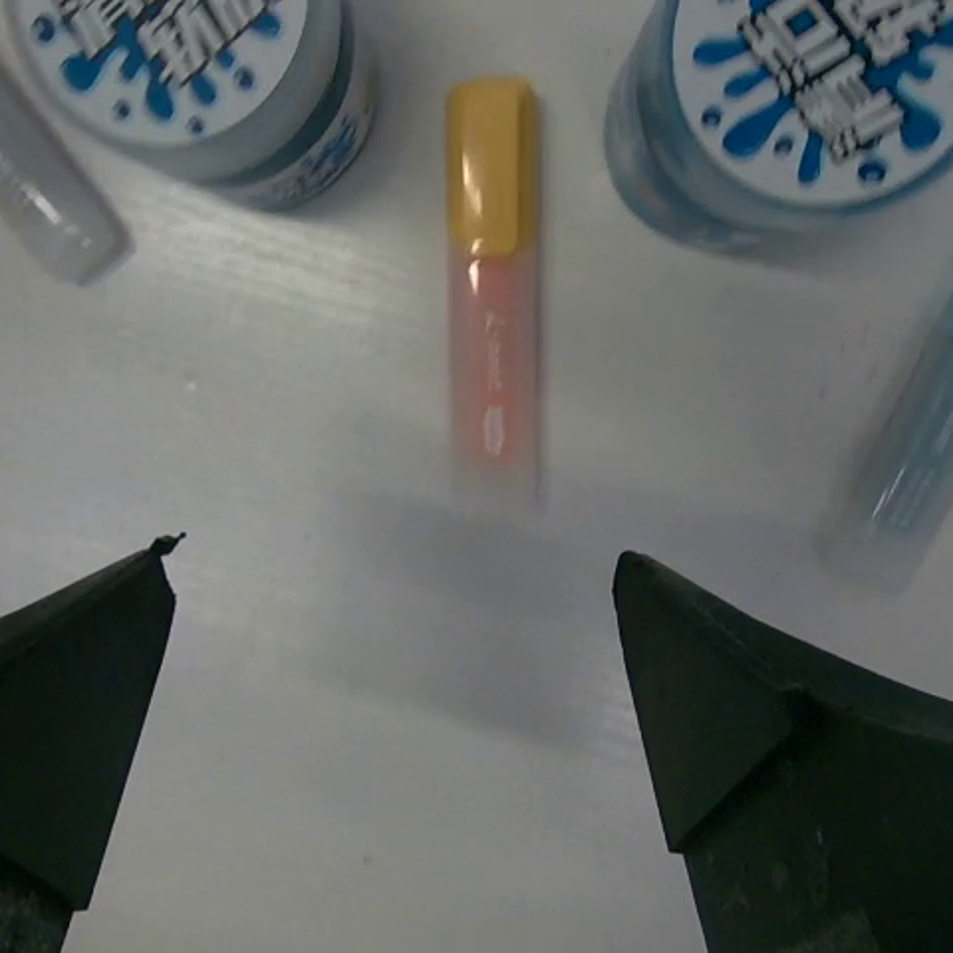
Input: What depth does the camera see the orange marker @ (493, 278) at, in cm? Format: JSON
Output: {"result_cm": 20.5}
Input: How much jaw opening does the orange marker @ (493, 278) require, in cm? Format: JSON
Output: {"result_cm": 2.4}
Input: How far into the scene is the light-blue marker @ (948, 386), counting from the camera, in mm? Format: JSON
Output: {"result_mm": 204}
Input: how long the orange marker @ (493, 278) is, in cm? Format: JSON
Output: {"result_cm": 10.8}
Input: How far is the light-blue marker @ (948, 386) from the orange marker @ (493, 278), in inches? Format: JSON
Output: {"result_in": 4.9}
